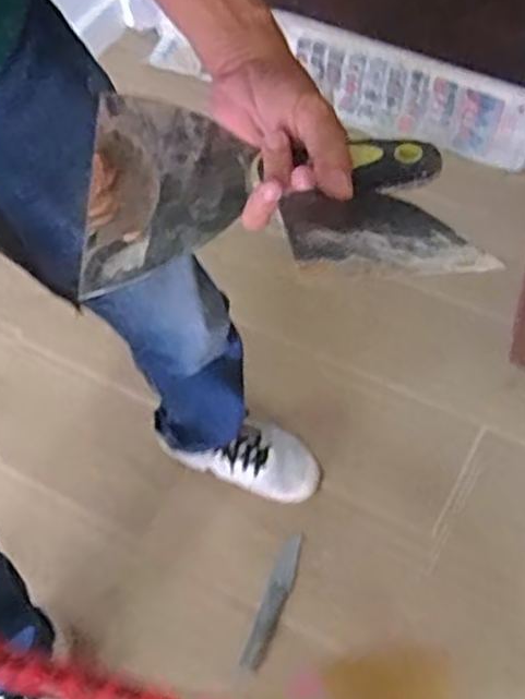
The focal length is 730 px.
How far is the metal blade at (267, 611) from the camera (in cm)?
105.6
